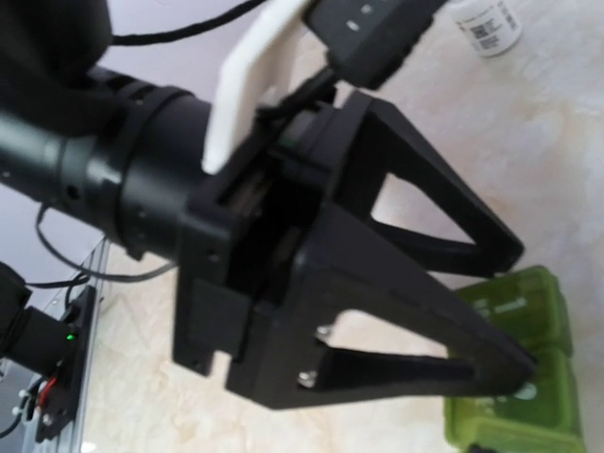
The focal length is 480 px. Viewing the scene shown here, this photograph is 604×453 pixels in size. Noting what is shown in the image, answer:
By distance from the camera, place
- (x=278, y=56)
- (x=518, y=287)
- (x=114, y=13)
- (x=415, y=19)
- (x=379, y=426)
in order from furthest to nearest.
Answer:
1. (x=114, y=13)
2. (x=379, y=426)
3. (x=518, y=287)
4. (x=278, y=56)
5. (x=415, y=19)

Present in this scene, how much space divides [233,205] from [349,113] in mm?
63

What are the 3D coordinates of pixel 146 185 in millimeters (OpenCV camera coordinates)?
(-45, -12, 137)

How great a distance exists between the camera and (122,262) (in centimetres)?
54.6

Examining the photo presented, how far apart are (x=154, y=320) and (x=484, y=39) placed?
32.9 cm

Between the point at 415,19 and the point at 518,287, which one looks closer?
the point at 415,19

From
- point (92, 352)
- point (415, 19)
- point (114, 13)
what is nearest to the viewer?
point (415, 19)

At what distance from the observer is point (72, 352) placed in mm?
465

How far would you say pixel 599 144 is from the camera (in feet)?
0.616

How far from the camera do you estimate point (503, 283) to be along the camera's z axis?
0.520 ft

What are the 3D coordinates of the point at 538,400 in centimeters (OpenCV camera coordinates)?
(6.9, 5.1, 12.8)

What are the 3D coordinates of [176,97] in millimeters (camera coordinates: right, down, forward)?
(-41, -42, 152)

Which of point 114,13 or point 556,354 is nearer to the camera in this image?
point 556,354

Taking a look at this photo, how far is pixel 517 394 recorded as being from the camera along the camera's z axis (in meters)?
0.133

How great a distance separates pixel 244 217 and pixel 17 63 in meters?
0.073

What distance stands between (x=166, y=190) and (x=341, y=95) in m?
0.278

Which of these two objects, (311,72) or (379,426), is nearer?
(379,426)

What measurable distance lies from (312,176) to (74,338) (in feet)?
1.470

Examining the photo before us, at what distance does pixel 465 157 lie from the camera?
244 mm

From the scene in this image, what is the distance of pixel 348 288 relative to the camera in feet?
0.352

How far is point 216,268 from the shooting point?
113mm

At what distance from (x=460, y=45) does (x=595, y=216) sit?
178 millimetres

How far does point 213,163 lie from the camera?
0.125 metres
